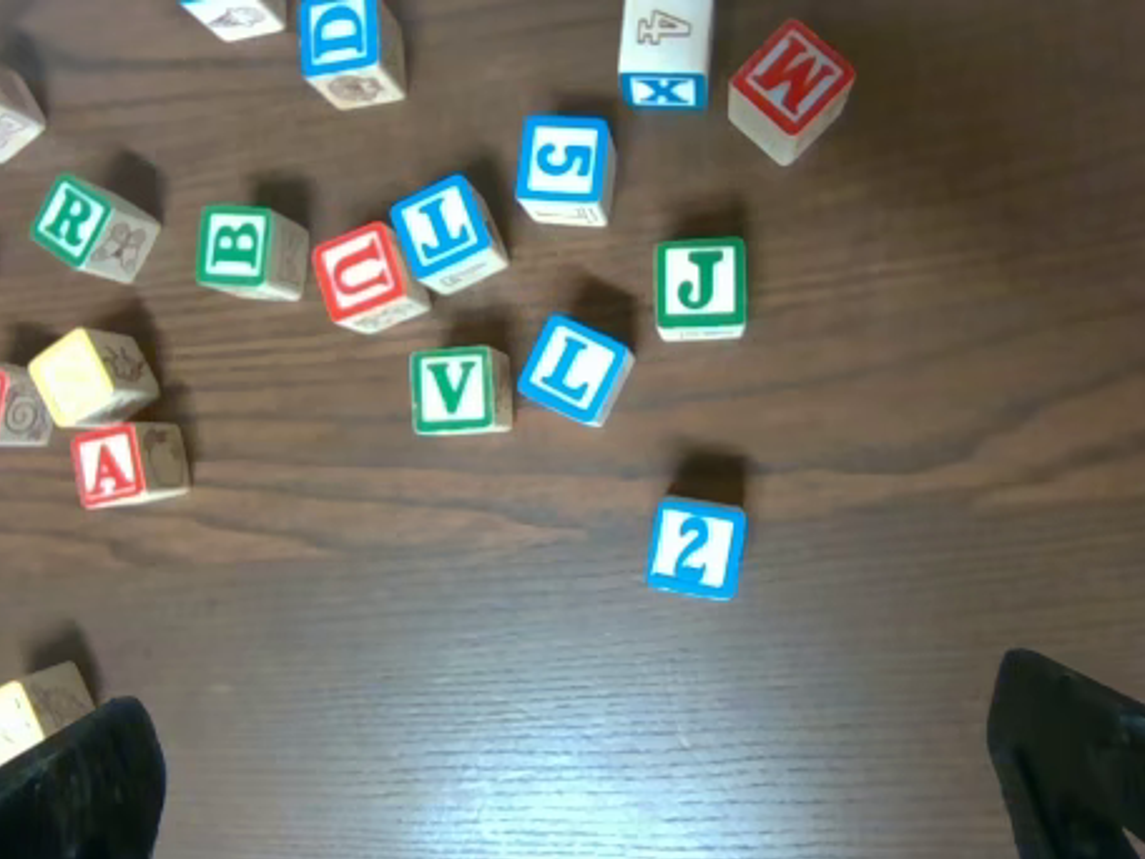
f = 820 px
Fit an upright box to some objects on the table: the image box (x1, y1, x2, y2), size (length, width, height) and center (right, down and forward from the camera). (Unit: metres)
plain wooden block: [728, 20, 856, 166]; [0.034, 0.033, 0.031]; [0.076, -0.114, 0.289] m
plain wooden block: [409, 347, 515, 437]; [0.032, 0.030, 0.030]; [-0.039, -0.013, 0.305] m
plain wooden block: [311, 224, 429, 334]; [0.033, 0.033, 0.031]; [-0.074, -0.056, 0.312] m
plain wooden block: [73, 422, 191, 510]; [0.032, 0.031, 0.030]; [-0.178, 0.015, 0.327] m
plain wooden block: [28, 329, 161, 430]; [0.034, 0.034, 0.031]; [-0.194, -0.020, 0.330] m
plain wooden block: [33, 173, 161, 284]; [0.034, 0.033, 0.030]; [-0.194, -0.083, 0.333] m

